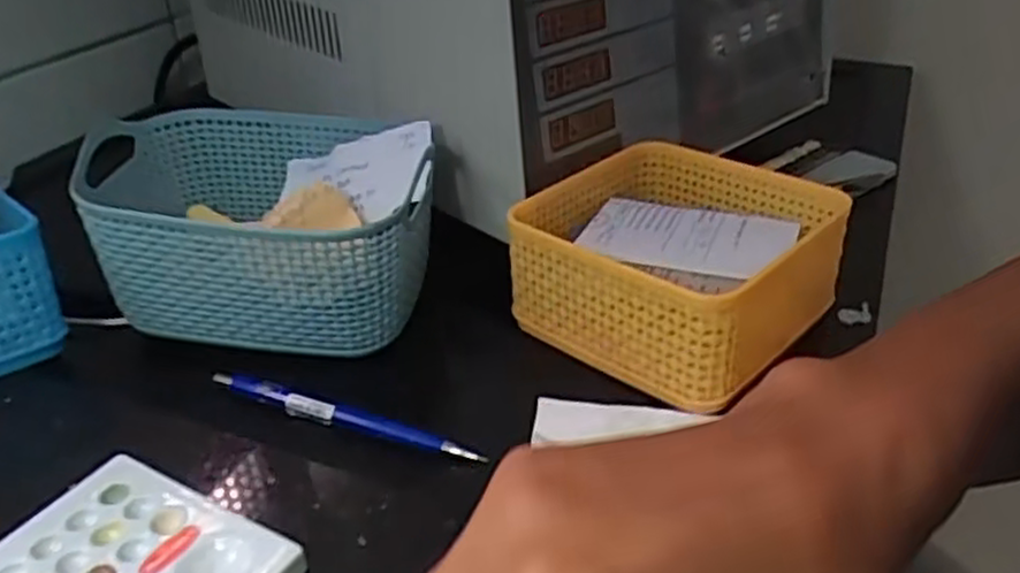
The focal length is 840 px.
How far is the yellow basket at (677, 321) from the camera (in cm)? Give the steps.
Edge pixels: (509, 260), (841, 258)
Actual size ≈ 16.9 cm
Size in the image = √((841 - 509)² + (260 - 258)²) = 332 px
Depth = focal length × actual size / size in the image = 840 × 16.9 / 332 = 42.8 cm
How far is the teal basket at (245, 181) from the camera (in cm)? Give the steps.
Edge pixels: (69, 195), (429, 222)
Actual size ≈ 19.0 cm
Size in the image = √((429 - 69)² + (222 - 195)²) = 361 px
Depth = focal length × actual size / size in the image = 840 × 19.0 / 361 = 44.2 cm
